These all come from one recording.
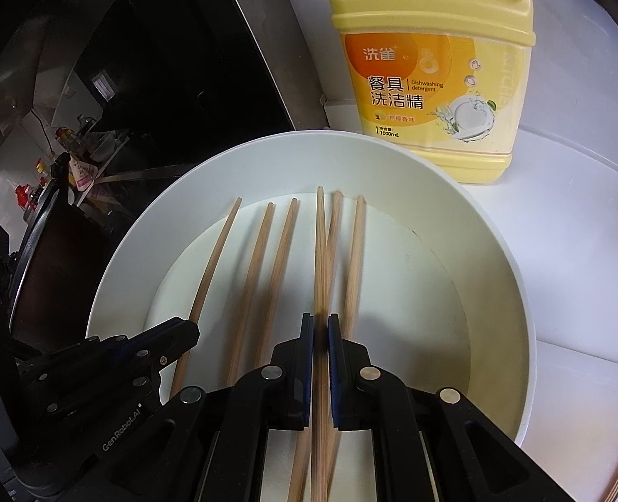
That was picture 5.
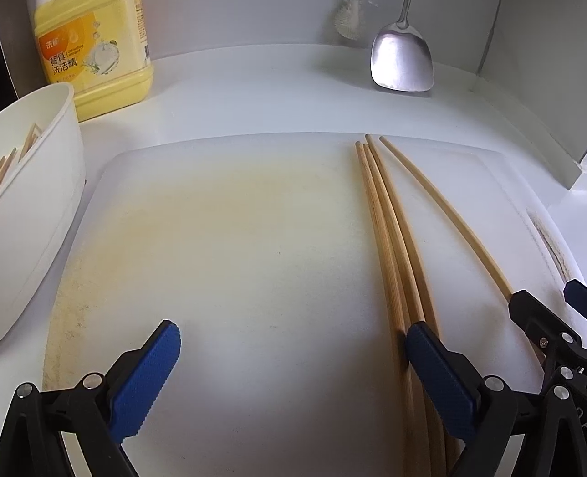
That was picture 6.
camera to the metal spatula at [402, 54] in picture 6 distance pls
Around 280 millimeters
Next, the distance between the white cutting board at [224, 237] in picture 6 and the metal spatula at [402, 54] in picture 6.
Around 319 millimeters
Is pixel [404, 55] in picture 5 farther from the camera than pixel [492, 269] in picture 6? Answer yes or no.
No
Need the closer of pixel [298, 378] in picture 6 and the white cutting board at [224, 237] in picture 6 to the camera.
Pixel [298, 378] in picture 6
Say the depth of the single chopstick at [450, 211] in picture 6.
Around 169 millimeters
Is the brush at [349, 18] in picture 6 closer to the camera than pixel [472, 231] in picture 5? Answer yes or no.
No
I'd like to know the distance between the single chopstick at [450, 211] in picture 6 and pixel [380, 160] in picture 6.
Around 61 millimeters
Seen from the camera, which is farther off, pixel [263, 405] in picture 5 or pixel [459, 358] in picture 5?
Pixel [459, 358] in picture 5
